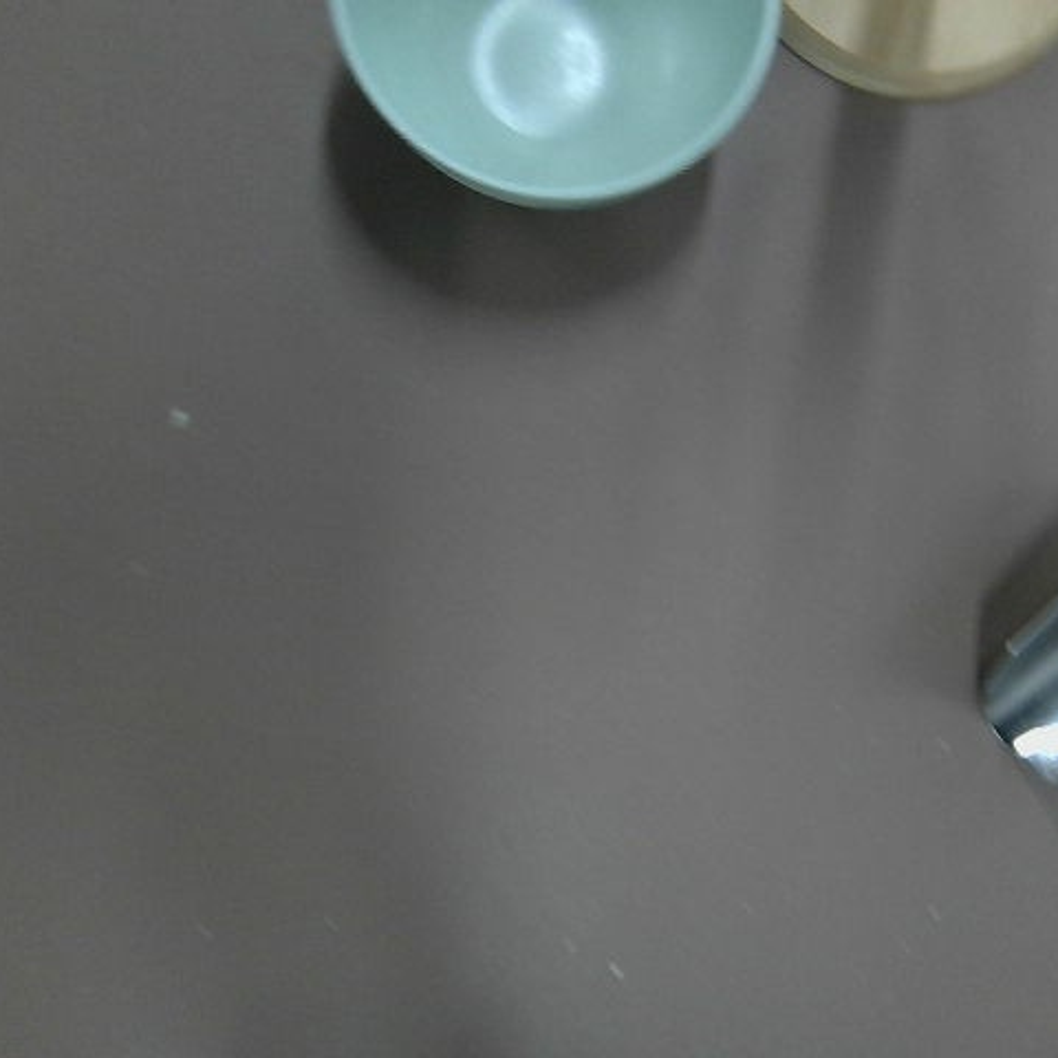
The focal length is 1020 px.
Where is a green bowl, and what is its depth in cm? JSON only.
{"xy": [558, 104], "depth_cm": 34.9}
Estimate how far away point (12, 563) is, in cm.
33.5
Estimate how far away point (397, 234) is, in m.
0.352
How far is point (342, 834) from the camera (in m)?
0.349
